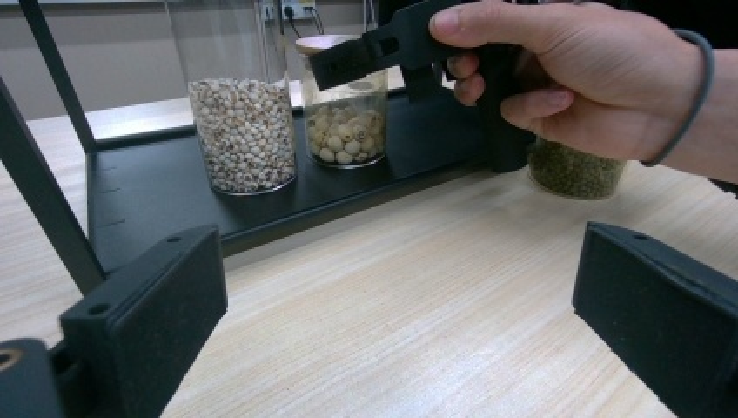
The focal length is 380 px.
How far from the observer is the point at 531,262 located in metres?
0.219

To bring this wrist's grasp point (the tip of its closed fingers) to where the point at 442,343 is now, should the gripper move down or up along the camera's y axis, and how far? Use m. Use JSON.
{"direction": "down", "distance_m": 0.053}

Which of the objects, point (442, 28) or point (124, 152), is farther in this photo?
point (124, 152)

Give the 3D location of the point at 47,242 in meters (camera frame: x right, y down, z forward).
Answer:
(-0.196, 0.020, 0.228)

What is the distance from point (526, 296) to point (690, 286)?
13.7 cm

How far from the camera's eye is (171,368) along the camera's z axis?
71mm

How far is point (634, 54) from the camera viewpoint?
0.593 feet

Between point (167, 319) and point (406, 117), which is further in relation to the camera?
point (406, 117)

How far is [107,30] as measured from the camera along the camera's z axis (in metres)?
1.411

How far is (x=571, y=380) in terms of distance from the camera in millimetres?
153

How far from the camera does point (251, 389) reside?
148 millimetres

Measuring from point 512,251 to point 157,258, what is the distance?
20.0 centimetres

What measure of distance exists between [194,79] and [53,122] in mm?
311

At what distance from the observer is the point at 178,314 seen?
73 mm

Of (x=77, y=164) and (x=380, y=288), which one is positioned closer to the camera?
(x=380, y=288)

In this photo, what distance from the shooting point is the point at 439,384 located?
151 millimetres

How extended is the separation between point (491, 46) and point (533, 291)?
0.484ft

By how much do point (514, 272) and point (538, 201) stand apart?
0.093 meters

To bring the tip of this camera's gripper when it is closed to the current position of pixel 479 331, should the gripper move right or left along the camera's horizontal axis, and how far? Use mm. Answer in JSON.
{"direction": "right", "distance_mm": 42}

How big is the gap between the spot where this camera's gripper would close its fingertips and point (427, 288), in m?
0.094

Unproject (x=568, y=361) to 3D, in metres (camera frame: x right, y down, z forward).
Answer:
(0.086, 0.065, 0.161)

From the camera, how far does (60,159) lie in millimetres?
331

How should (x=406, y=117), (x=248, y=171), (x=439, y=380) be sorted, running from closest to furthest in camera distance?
(x=439, y=380) < (x=248, y=171) < (x=406, y=117)

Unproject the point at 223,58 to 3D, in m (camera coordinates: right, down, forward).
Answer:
(-0.083, -0.086, 0.213)

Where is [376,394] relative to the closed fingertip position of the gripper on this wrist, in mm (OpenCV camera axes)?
(-7, 65, 34)

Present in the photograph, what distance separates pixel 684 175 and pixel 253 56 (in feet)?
1.178

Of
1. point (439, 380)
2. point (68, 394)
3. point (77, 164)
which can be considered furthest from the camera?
point (77, 164)
